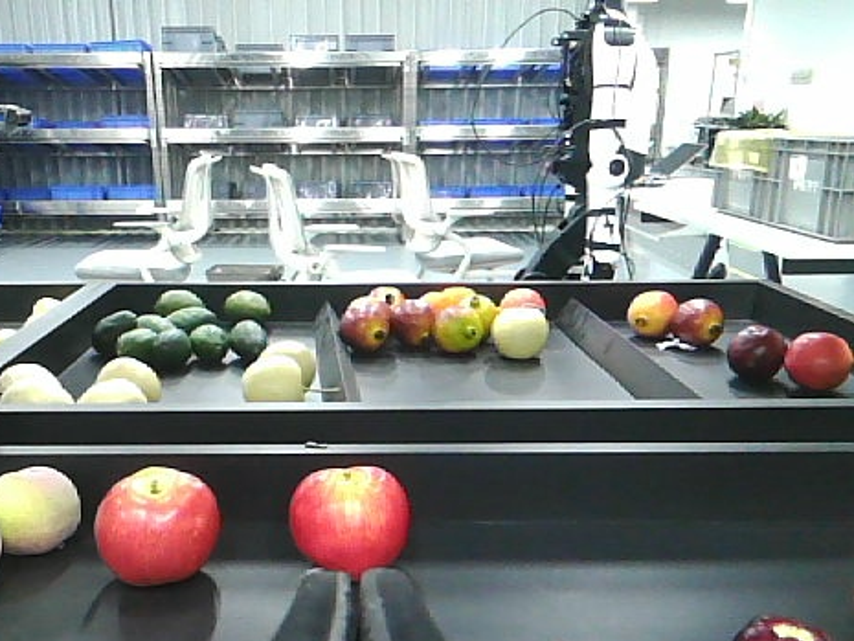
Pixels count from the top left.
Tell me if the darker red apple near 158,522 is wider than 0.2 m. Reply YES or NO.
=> NO
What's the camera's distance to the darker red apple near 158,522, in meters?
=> That's 0.699 m.
